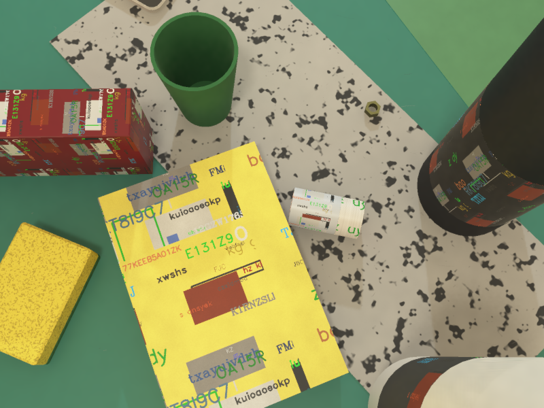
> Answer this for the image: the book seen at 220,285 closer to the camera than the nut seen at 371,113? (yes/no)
yes
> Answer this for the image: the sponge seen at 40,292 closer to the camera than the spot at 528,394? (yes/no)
no
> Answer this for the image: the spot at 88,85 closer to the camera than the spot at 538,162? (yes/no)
no
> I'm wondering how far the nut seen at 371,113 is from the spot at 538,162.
0.215 metres
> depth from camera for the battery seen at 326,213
That's 0.480 metres.
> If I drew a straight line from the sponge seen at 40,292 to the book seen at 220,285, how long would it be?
About 0.145 metres.
